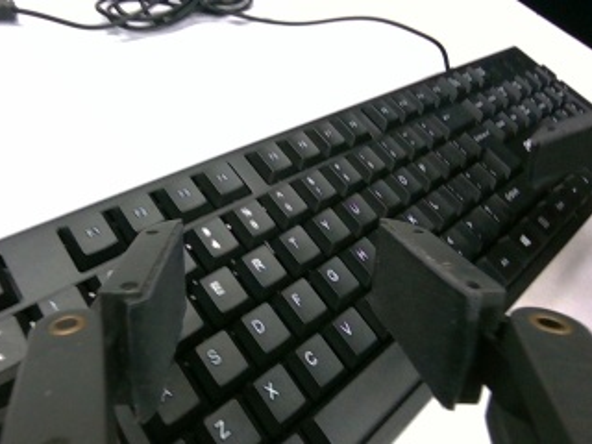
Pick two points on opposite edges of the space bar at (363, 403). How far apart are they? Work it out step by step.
Physical span: about 1.5 cm
Endpoints: (347, 385), (379, 420)
Span in the image = sqrt((379 - 347)^2 + (420 - 385)^2) = 47 px
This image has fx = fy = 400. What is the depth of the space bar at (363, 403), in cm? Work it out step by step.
Distance from the camera = focal length * physical span / span in the image = 400 * 1.5 / 47 = 12.8 cm
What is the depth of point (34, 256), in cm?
13.3
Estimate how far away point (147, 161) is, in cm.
19.2
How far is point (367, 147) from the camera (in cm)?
20.6
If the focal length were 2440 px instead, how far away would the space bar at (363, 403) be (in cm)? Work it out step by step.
Distance from the camera = focal length * physical span / span in the image = 2440 * 1.5 / 47 = 77.9 cm
